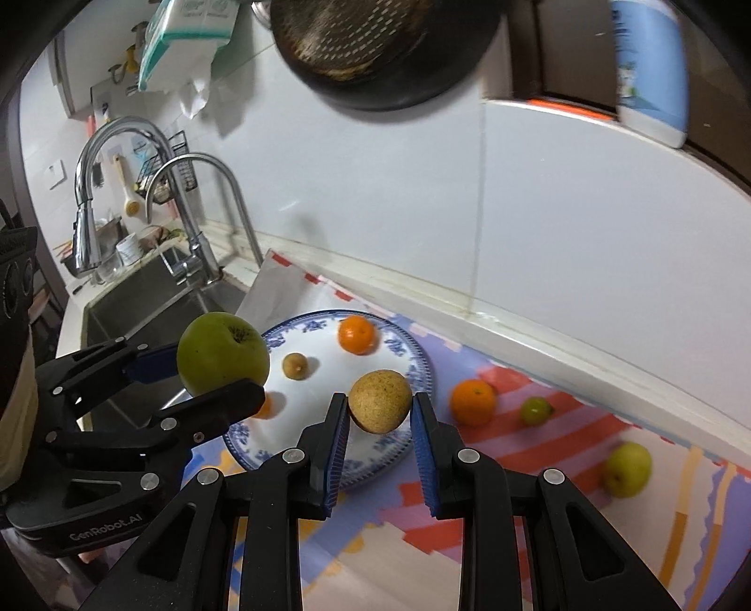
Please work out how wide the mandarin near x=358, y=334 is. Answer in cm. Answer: I'd estimate 4.6 centimeters.
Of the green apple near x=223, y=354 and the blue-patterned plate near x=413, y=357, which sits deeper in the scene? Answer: The blue-patterned plate sits farther back.
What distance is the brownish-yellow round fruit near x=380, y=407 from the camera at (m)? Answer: The depth is 0.106 meters.
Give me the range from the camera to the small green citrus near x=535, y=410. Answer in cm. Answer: Approximately 22.1 centimeters.
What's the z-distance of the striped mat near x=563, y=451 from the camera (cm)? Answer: Close to 20.5 centimeters.
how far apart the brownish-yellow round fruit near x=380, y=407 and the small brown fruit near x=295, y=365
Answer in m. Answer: Best guess: 0.202 meters.
